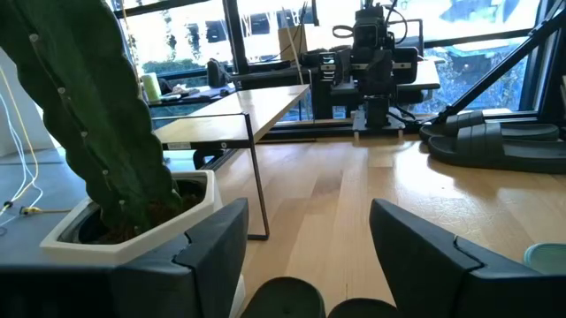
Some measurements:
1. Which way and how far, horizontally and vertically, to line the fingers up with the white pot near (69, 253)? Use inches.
6.5 in left / 3.0 in down.
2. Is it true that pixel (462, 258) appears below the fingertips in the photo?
Yes.
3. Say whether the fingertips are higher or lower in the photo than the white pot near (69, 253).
Higher.
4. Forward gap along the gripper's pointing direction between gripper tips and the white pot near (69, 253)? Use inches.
Around 2.8 in.
